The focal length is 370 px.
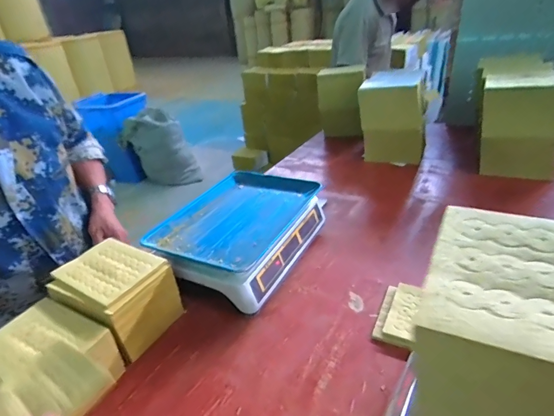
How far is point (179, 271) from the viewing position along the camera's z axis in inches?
25.48

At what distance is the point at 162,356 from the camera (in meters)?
0.580

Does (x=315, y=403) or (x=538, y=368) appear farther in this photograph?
(x=315, y=403)

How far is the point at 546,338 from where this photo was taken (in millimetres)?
171

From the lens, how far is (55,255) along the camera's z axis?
0.730m

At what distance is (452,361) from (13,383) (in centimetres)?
47.5

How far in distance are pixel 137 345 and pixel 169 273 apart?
4.61 inches

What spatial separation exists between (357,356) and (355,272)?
0.186 meters

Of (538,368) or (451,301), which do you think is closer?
(538,368)

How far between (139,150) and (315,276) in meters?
2.385

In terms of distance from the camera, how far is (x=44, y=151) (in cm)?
68.7

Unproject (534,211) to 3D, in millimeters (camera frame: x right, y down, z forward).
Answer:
(609, 8, 871)

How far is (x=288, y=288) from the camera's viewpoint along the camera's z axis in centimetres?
67.6

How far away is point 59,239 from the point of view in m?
0.736

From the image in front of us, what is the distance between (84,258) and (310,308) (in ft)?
1.312

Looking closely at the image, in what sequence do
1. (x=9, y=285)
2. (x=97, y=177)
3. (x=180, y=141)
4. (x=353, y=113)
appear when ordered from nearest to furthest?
(x=9, y=285), (x=97, y=177), (x=353, y=113), (x=180, y=141)

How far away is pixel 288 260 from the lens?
2.261 feet

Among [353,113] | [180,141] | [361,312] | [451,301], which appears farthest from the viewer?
[180,141]

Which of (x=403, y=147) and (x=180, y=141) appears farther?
(x=180, y=141)

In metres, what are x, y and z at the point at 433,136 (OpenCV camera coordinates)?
(0.583, -0.265, 1.372)

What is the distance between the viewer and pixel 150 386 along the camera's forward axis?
1.758 feet

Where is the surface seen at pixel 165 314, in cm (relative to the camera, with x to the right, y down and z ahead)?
(-18.5, 17.8, 61.3)

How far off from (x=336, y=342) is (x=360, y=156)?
692 mm
